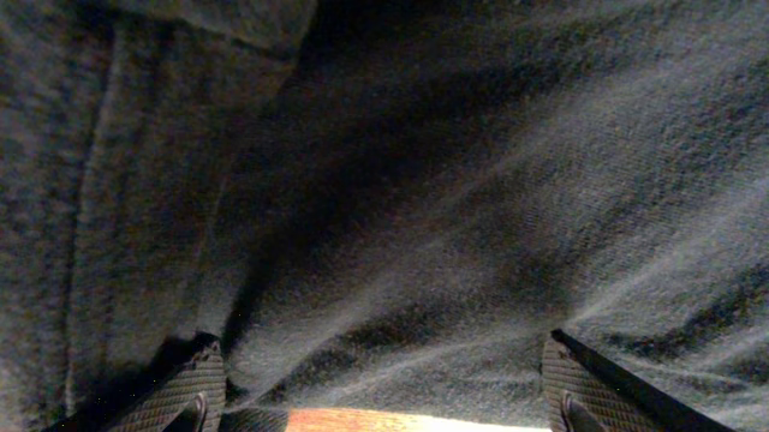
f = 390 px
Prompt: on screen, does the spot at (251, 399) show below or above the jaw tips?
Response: Below.

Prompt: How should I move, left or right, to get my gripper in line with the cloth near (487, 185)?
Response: Right.

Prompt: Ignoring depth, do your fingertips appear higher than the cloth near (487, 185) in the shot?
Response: No.

